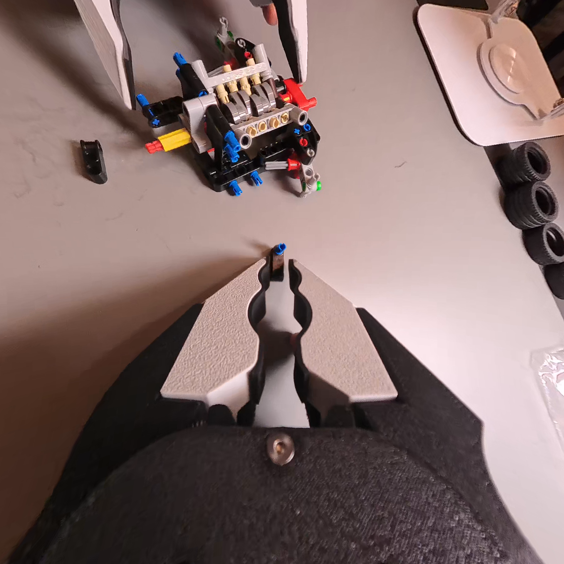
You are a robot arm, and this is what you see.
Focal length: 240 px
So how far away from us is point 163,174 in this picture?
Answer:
14.6 centimeters.
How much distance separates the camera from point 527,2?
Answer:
171.5 centimeters.
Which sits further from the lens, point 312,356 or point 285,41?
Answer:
Point 285,41.
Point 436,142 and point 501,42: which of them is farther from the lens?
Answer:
Point 501,42.
